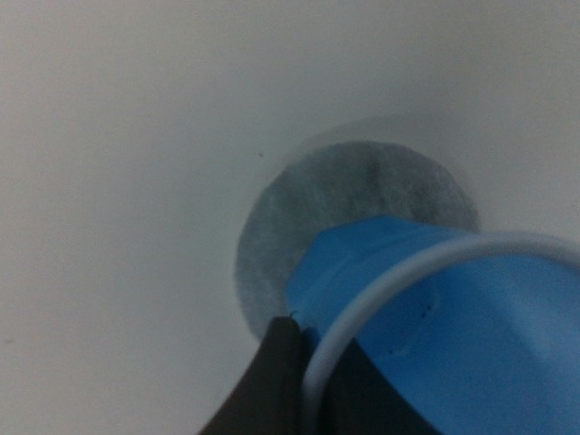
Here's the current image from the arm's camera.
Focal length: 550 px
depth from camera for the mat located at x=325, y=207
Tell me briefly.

Relative to the camera, the mat located at x=325, y=207 sits at a depth of 0.201m.

